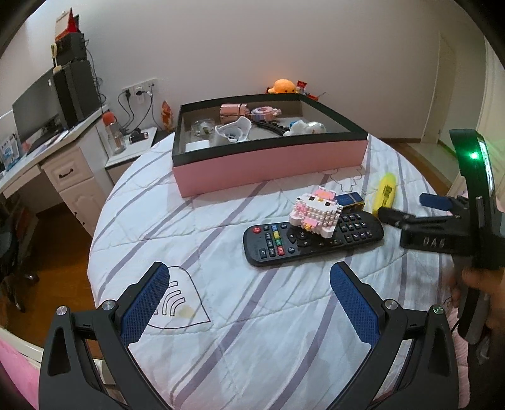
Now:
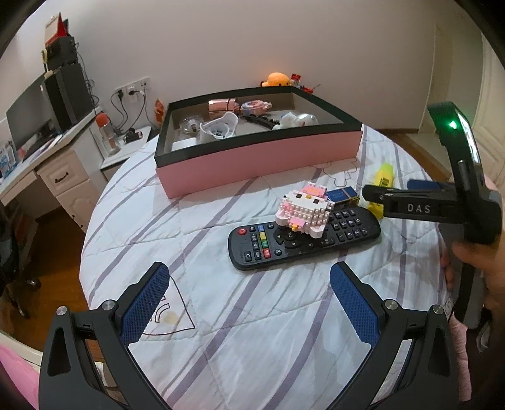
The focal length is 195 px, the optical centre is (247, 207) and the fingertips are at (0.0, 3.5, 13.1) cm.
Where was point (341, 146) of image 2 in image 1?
[348, 154]
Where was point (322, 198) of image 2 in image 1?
[332, 201]
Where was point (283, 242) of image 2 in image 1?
[295, 241]
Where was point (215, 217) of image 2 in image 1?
[230, 216]
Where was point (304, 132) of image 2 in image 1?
[313, 140]
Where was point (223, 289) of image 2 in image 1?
[238, 283]
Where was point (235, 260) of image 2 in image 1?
[251, 256]
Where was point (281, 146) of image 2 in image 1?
[292, 151]
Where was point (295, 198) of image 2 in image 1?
[308, 200]
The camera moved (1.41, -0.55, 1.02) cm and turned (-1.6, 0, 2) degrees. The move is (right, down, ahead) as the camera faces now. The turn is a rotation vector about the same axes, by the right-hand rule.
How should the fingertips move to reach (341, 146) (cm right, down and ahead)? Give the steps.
Same point in image 1: (348, 154)
Lens distortion: too large to triangulate
Estimated depth ≈ 24.4 cm
Right of the camera ≈ 13.3 cm
Down from the camera ≈ -8.7 cm
Offset = (right, down, depth) - fingertips = (13.3, -8.7, 24.4) - (0.0, 3.5, 13.1) = (13.3, -12.2, 11.3) cm
Would the fingertips close on that exact spot? no
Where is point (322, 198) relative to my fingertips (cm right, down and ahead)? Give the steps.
Same point in image 1: (332, 201)
Lens distortion: too large to triangulate
Estimated depth ≈ 15.7 cm
Right of the camera ≈ 6.3 cm
Down from the camera ≈ -0.8 cm
Offset = (right, down, depth) - fingertips = (6.3, -0.8, 15.7) - (0.0, 3.5, 13.1) = (6.3, -4.3, 2.6) cm
Would the fingertips close on that exact spot? no
